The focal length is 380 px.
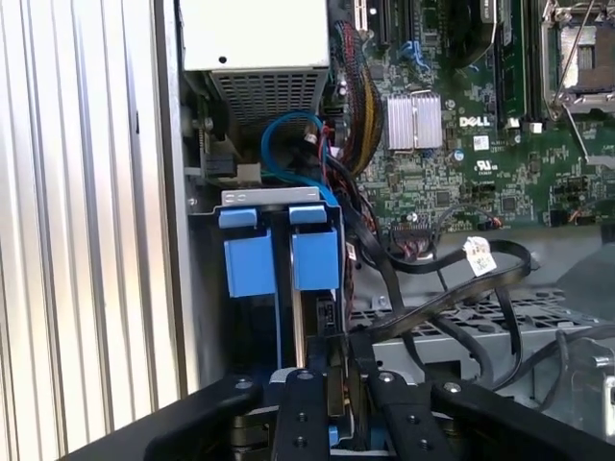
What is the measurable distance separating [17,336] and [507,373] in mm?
382

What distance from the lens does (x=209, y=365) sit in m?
0.205

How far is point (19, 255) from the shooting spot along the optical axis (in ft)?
1.041

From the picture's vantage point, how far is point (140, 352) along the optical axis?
0.330m

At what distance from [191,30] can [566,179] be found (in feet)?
1.052

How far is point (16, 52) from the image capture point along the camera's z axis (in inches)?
12.15

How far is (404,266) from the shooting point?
11.95 inches

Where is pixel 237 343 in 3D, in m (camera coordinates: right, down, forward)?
(-0.053, 0.081, 0.283)

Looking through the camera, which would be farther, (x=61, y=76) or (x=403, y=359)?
(x=61, y=76)

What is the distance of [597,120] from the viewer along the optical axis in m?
0.323

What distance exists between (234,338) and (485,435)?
21.0 cm

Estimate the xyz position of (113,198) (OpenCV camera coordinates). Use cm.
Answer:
(-16.5, -3.1, 32.1)

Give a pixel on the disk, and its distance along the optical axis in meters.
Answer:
[253, 265], 0.173 meters

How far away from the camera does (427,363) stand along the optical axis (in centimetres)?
23.9

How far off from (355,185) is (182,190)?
112mm

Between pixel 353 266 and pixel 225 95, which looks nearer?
pixel 225 95

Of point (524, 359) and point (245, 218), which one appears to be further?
point (524, 359)

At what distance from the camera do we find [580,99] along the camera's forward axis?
31.5cm
